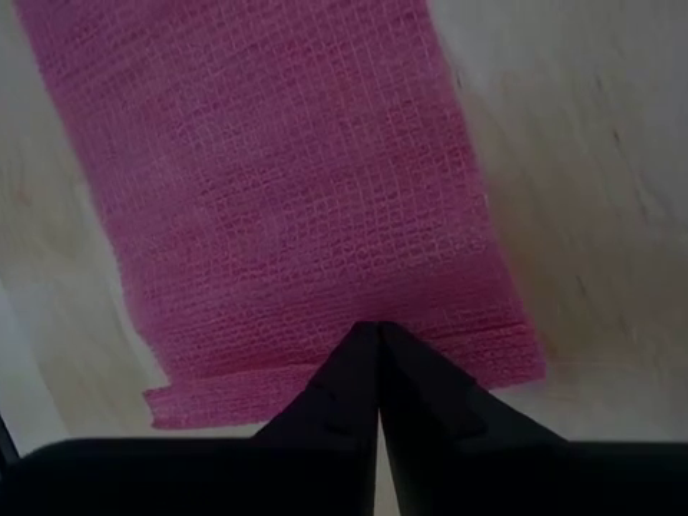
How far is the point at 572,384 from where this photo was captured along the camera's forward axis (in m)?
0.096

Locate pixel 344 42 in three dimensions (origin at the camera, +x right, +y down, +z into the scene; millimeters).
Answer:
(0, -44, 95)

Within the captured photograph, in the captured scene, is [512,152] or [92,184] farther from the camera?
[92,184]

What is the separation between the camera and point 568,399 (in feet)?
0.318

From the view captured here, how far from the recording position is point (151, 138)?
0.376 ft

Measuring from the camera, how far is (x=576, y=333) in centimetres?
9.4

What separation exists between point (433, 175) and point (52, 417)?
0.147 metres

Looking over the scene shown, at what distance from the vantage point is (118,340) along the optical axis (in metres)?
0.135

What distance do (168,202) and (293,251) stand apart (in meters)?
0.036

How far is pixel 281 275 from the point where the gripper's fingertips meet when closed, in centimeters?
2.7

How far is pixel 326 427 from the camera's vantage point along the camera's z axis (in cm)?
5.9

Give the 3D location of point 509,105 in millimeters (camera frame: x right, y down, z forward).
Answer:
(31, -29, 89)

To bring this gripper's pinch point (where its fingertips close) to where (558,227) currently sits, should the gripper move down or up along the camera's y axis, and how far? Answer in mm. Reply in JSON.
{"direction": "up", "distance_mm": 25}

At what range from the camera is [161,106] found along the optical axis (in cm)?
11.2

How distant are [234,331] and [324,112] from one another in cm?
5.8

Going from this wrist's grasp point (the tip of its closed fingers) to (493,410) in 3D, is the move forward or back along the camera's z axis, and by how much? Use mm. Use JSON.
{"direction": "back", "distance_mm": 44}

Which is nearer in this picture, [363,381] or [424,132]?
[363,381]

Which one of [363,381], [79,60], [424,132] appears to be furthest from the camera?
[79,60]

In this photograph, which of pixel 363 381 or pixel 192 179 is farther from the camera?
pixel 192 179

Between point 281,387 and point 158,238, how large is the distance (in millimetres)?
50

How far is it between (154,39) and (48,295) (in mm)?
85

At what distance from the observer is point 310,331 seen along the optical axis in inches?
4.41

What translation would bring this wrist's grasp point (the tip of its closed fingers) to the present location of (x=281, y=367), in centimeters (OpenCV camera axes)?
(-2.3, 0.8, 0.7)

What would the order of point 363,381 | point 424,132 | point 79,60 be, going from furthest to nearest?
point 79,60 → point 424,132 → point 363,381

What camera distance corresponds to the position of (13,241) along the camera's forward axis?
14.0cm

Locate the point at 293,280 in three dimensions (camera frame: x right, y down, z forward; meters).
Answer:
(-0.012, 0.005, 0.110)
